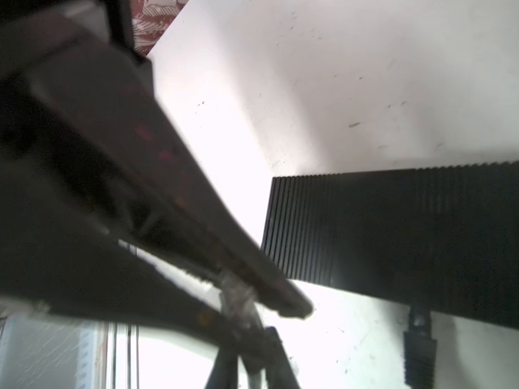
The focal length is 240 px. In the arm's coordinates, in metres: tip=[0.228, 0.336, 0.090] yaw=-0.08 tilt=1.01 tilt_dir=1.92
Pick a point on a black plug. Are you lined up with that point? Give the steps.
Black plug: pixel (421, 346)
Where the gripper would land if lowered straight down: (318, 327)
Gap right in the image ≈ 0.056 m
Gap up in the image ≈ -0.006 m
Image right, in the arm's axes = (cos(yaw), sin(yaw)) = (cos(-0.08), sin(-0.08)) = (0.997, -0.080)
Image up, in the arm's axes = (-sin(yaw), cos(yaw)) = (0.080, 0.997)
Move = gap right × image right + gap up × image up = 0.056 × (0.997, -0.080) + (-0.006) × (0.080, 0.997) = (0.055, -0.010) m
Goal = tip + move = (0.228, 0.336) + (0.055, -0.010) = (0.283, 0.326) m
Length of the move = √(0.055² + (-0.010)²) = 0.056 m
Lined up (within 0.02 m)? 0.056 ≥ 0.02, so no
